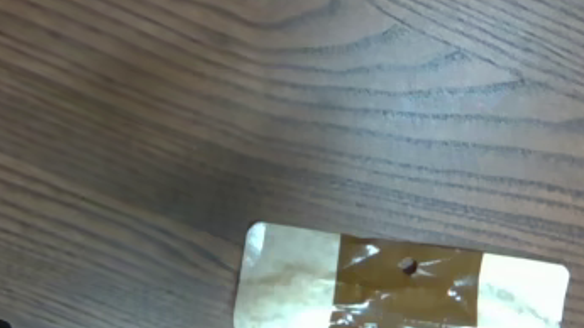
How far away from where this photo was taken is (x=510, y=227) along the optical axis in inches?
10.32

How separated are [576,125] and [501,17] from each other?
63 mm

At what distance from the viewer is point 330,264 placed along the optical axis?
0.862 ft

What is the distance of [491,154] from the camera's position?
25.6 cm

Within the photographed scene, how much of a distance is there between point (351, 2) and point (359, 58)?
0.025 metres

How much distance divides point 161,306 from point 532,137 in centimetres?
19.3

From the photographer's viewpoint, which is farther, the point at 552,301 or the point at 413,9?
the point at 552,301

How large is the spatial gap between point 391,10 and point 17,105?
0.566 ft

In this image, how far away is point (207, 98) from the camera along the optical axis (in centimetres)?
24.9

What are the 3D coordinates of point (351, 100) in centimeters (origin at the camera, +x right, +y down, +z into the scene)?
(2.7, -2.9, 25.1)

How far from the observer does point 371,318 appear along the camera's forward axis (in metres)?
0.268

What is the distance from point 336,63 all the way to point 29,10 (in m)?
0.136

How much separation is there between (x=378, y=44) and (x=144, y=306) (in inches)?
6.47

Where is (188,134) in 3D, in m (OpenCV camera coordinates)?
(-0.047, -0.013, 0.251)

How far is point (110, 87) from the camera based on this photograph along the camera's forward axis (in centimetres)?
24.7

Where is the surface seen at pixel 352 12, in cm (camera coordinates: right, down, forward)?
(2.7, -6.8, 24.4)

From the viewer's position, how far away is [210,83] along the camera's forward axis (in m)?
0.248

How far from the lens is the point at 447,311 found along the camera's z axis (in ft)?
0.880

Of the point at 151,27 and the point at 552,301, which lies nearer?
the point at 151,27

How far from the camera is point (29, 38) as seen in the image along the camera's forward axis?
24.2cm
